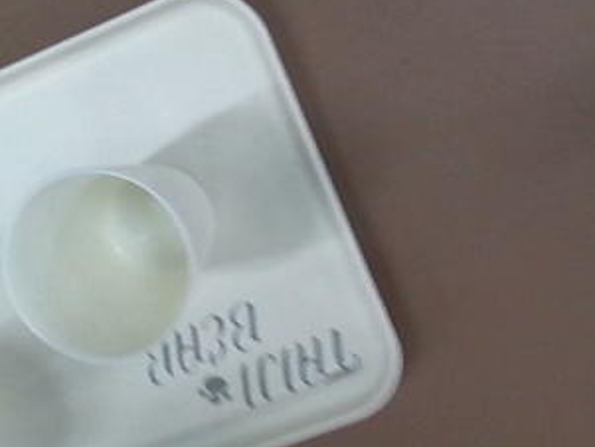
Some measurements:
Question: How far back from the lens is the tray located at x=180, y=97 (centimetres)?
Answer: Maybe 36.4 centimetres.

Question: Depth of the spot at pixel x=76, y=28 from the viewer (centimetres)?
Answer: It's roughly 36.5 centimetres from the lens.

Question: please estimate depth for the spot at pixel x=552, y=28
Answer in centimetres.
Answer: Somewhere near 33.8 centimetres.

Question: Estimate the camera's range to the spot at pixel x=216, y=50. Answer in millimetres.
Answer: That's 356 millimetres.

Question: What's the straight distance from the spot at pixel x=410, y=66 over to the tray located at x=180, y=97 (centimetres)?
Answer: Approximately 10.9 centimetres.

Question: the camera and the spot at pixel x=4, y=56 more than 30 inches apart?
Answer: nope

